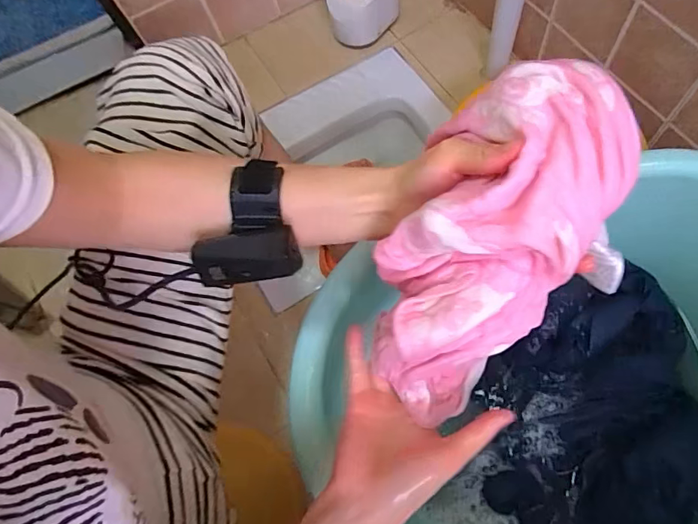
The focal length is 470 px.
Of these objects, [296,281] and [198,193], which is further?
[296,281]

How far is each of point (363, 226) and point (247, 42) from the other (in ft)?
3.338

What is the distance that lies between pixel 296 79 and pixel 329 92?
17.2 centimetres

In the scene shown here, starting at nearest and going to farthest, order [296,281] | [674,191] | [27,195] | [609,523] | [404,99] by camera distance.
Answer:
[27,195] → [674,191] → [609,523] → [296,281] → [404,99]

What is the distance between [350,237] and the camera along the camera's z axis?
361 millimetres

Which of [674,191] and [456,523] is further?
[456,523]

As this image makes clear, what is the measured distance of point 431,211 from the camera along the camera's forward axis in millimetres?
274

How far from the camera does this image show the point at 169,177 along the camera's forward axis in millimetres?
356

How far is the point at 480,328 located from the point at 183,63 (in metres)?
0.430

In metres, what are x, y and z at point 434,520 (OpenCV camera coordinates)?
(0.101, 0.291, 0.558)

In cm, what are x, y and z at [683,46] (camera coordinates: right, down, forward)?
(50.8, -32.7, 63.2)

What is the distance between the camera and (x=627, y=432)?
1.773 feet

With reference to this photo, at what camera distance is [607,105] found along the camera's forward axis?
0.810ft

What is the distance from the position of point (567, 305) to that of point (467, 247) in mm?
365

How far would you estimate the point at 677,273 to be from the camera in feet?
1.726

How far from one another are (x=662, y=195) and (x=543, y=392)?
0.280 m

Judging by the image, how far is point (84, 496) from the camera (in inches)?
11.15

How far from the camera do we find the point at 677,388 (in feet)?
1.762

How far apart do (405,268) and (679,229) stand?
0.382 metres

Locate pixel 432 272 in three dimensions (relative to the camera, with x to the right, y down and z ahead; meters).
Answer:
(0.057, 0.006, 0.310)

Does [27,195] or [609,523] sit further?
[609,523]

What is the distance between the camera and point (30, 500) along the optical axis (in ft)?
0.852

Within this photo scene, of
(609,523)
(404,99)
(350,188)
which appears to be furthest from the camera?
(404,99)
